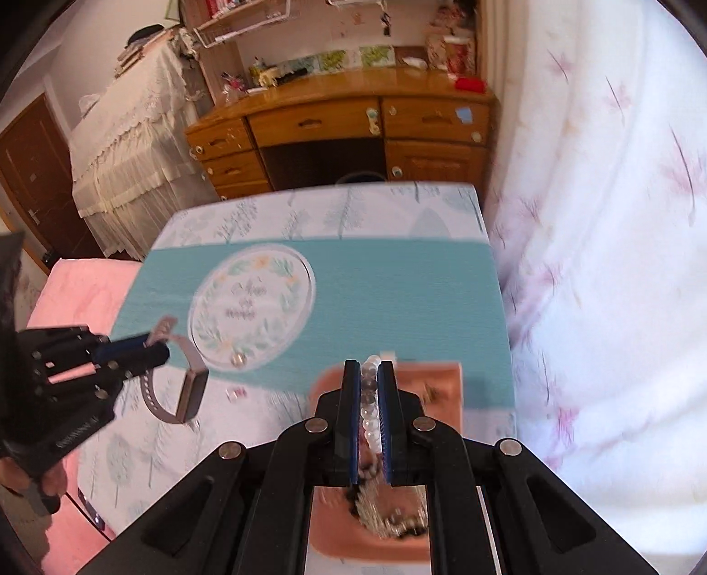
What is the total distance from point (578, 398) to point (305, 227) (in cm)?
49.0

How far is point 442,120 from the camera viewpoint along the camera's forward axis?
28.97 inches

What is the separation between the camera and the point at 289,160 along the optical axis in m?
1.00

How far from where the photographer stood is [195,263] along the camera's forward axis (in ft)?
1.49

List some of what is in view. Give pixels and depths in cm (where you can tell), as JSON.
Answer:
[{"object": "tabletop", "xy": [400, 282], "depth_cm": 35.6}, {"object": "watch", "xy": [179, 391]}]

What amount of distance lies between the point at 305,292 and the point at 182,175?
1.17 meters

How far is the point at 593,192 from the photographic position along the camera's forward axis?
0.745 feet

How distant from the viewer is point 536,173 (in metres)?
0.41

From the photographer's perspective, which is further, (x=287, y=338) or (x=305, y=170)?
(x=305, y=170)

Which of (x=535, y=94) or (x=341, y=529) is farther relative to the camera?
(x=535, y=94)

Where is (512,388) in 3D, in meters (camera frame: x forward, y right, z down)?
(0.251, 0.172, 0.107)

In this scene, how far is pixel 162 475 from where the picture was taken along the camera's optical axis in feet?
0.78

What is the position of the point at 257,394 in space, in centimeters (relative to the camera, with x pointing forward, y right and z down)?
(29.6, -11.4, 12.3)

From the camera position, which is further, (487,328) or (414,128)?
(414,128)

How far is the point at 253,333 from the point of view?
1.133ft

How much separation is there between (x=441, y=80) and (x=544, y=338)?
91.7 centimetres

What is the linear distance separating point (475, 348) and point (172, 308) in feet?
1.51

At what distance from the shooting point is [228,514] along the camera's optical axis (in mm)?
44
